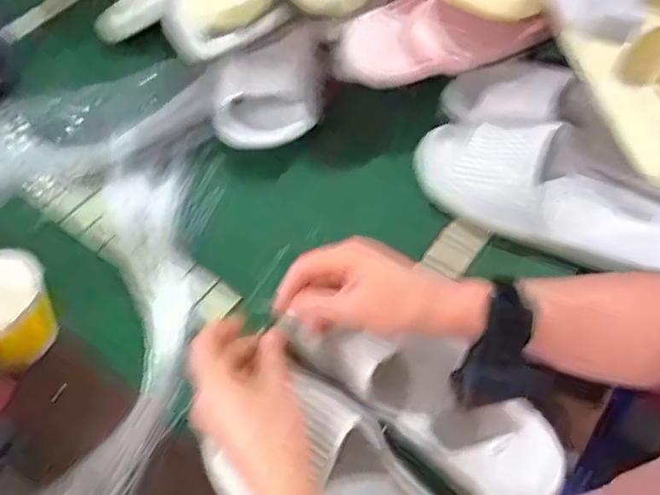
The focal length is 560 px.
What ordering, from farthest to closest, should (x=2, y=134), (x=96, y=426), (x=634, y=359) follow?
1. (x=2, y=134)
2. (x=96, y=426)
3. (x=634, y=359)

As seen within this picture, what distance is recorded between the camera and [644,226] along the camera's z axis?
1.751ft

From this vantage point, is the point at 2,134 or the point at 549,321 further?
the point at 2,134

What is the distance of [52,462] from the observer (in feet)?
1.60

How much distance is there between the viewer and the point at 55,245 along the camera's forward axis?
56.1 centimetres

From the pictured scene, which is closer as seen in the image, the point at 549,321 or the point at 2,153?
the point at 549,321

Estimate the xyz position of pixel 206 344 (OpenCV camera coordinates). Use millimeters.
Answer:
(-85, 66, 382)

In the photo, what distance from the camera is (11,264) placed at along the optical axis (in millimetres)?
463

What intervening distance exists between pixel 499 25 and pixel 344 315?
364 millimetres

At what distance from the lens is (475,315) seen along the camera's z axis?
1.347 feet

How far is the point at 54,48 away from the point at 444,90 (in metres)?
0.55

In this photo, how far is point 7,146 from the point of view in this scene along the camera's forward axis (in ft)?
1.93

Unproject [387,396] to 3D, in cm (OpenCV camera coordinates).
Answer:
(4.5, 11.7, 43.7)

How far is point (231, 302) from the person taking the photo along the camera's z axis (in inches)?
19.91

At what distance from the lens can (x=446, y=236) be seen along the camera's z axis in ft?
1.82

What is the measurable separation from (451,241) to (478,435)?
19.3 centimetres

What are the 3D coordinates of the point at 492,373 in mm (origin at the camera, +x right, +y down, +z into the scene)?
(121, 94, 416)

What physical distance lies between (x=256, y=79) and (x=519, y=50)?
0.938ft

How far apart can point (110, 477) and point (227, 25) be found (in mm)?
402

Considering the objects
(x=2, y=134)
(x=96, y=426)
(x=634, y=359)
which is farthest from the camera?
(x=2, y=134)

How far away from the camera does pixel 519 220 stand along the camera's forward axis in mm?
533

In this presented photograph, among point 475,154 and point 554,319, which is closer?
point 554,319

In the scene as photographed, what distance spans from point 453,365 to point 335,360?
0.09 m
